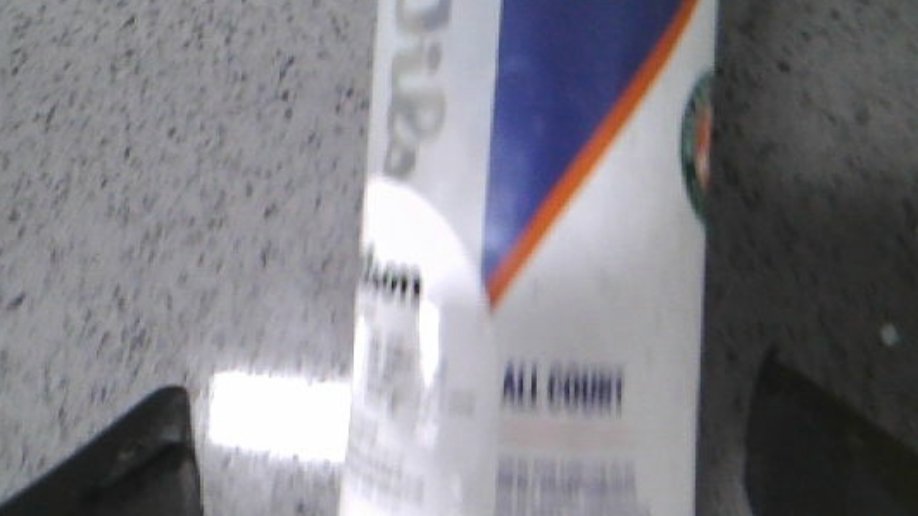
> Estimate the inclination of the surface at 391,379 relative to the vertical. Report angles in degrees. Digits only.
57
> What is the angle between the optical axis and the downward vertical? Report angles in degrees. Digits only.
12
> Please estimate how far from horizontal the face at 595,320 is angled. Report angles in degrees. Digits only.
23
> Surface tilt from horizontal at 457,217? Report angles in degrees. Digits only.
13
